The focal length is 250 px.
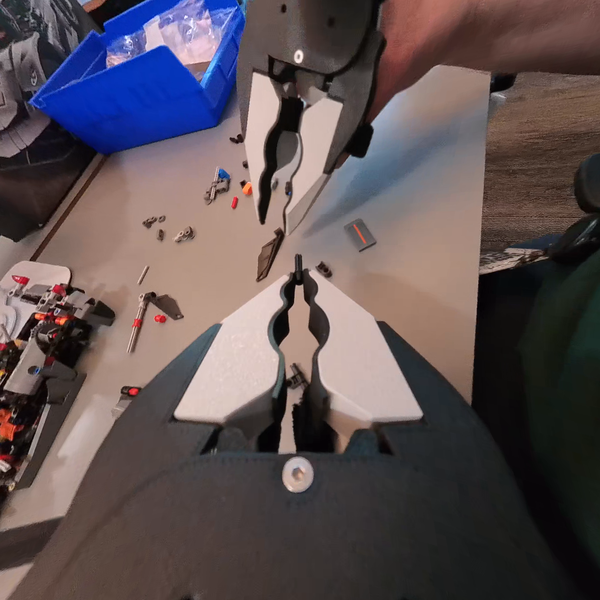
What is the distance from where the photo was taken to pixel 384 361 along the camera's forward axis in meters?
0.079

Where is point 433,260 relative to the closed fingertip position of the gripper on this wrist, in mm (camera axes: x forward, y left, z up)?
(44, -104, 16)

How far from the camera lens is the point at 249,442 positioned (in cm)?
7.3

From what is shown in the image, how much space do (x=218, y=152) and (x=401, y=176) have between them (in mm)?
255

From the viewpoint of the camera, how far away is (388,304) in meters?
0.193

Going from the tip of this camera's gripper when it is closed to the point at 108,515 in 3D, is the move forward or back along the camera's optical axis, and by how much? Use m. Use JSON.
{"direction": "back", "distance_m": 0.105}

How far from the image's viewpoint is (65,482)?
0.714ft

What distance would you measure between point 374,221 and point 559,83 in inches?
64.96

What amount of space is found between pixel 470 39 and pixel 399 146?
84 mm

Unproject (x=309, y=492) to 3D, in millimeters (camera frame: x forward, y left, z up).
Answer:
(47, -2, -36)

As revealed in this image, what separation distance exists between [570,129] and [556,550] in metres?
1.536

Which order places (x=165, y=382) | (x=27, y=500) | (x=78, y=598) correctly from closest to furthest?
(x=78, y=598)
(x=165, y=382)
(x=27, y=500)

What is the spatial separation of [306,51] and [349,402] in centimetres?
19.0

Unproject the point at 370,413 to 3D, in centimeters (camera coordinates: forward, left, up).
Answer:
(6.4, -1.8, -2.9)

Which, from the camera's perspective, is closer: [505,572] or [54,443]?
[505,572]

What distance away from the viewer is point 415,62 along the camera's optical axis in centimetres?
17.4

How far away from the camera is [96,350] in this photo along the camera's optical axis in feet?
0.887

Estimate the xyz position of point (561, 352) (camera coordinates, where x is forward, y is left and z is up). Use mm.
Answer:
(135, -140, -28)

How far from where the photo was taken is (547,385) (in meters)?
0.137

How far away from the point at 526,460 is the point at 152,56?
0.508 metres

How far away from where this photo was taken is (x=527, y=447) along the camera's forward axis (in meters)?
0.140

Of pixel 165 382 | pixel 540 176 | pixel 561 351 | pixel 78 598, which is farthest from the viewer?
pixel 540 176

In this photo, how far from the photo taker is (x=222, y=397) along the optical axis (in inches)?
2.67

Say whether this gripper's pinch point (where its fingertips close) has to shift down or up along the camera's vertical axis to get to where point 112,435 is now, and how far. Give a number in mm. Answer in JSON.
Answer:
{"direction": "down", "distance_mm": 48}

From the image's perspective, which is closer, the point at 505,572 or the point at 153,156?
the point at 505,572

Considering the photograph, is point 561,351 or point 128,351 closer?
point 561,351

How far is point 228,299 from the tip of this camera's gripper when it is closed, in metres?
0.115
